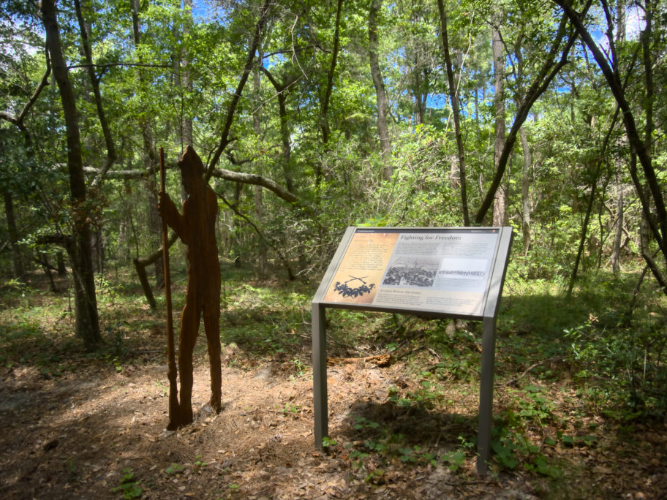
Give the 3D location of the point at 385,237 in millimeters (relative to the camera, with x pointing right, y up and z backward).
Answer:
(446, 110, -3518)

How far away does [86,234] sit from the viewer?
684cm

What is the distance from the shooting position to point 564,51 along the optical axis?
453 cm

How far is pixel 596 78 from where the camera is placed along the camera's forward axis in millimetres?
9759

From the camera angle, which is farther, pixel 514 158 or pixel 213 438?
pixel 514 158

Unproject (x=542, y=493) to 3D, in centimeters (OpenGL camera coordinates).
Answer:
(137, -160, -272)

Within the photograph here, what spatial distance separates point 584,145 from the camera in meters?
7.14

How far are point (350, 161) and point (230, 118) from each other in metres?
2.35

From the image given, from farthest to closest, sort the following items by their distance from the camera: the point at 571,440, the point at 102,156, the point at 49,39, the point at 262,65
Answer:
the point at 102,156, the point at 262,65, the point at 49,39, the point at 571,440

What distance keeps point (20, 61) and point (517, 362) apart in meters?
10.3

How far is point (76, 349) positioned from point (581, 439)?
23.5ft

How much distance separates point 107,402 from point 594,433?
199 inches

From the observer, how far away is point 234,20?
8.25m

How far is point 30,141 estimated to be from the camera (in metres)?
6.96

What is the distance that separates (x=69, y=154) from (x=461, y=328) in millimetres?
6656

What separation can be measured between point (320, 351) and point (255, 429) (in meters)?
1.27

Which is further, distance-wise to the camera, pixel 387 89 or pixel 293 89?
pixel 387 89

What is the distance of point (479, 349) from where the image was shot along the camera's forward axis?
5.36 metres

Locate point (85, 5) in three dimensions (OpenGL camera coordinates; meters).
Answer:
(-5.29, 5.21, -8.74)

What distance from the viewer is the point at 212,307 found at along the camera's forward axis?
13.8 ft

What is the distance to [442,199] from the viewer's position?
807cm

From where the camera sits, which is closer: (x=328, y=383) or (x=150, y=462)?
(x=150, y=462)

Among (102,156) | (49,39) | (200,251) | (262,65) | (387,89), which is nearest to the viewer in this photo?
(200,251)
